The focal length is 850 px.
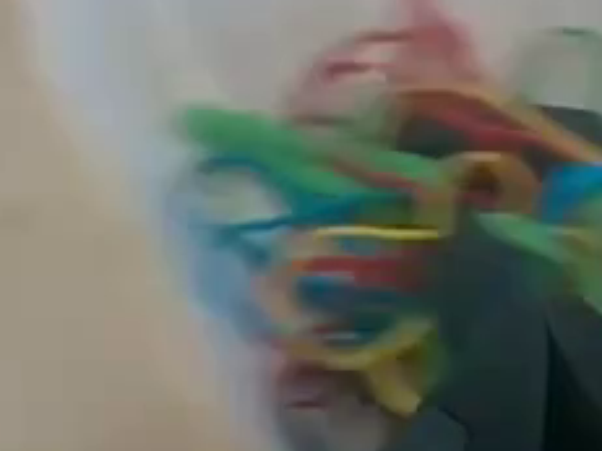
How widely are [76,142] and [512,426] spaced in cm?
19.1

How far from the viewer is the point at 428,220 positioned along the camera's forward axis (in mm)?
201

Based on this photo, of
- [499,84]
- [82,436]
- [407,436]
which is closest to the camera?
[407,436]

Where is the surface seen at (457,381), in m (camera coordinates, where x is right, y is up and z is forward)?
(0.015, -0.014, 0.077)

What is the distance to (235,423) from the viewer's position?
0.733ft

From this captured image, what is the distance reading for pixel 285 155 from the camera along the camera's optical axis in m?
0.229

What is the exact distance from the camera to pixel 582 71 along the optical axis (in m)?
0.245

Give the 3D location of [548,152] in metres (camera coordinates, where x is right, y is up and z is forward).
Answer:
(0.060, 0.018, 0.200)

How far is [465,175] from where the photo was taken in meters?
0.201

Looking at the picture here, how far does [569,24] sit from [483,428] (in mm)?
207

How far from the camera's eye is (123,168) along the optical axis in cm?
23.8

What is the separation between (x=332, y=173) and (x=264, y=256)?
0.030 m

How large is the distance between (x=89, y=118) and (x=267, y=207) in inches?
2.17

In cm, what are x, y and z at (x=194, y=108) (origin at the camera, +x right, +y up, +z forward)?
(-2.9, 3.3, 24.1)

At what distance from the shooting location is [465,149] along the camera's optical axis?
0.205 m

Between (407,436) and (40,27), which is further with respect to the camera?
(40,27)

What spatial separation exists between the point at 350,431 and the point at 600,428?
6.28 inches

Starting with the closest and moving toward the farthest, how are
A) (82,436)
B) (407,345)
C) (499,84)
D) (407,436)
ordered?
(407,436), (407,345), (82,436), (499,84)

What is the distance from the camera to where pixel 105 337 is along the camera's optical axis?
0.228 meters

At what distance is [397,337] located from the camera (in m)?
0.194

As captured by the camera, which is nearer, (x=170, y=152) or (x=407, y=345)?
(x=407, y=345)

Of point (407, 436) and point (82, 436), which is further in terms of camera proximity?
point (82, 436)

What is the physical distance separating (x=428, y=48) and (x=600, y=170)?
70 millimetres
